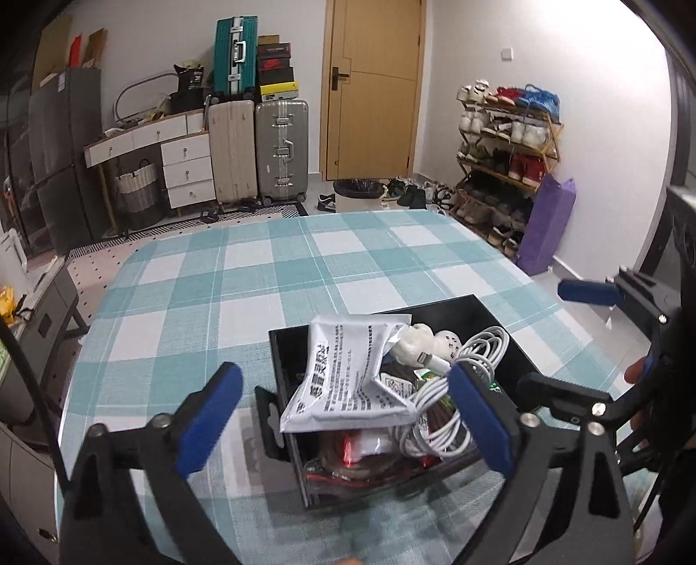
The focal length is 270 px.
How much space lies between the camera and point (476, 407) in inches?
3.07

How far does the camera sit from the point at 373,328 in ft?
0.518

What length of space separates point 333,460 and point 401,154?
2.611 metres

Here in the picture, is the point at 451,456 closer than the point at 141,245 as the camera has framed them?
Yes

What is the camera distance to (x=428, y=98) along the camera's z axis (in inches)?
76.19

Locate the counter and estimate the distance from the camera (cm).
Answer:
(279,278), 34.8 cm

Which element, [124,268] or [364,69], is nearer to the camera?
[124,268]

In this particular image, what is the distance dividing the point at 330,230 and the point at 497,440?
0.443 m

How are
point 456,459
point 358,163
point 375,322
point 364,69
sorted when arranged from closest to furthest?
point 456,459, point 375,322, point 364,69, point 358,163

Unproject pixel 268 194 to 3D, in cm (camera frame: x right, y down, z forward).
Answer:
(-53.4, -64.4, 168.9)

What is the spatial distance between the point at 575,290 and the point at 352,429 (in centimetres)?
18.9

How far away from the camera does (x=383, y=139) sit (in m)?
2.140

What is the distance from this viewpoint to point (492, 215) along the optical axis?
154.2cm

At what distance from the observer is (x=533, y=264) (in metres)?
1.159

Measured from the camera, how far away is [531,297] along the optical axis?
0.347 metres

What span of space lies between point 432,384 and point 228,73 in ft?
6.099

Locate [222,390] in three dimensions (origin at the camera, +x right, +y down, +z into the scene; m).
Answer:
(-0.044, 0.036, 0.083)

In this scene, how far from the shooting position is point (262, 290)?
0.325 meters
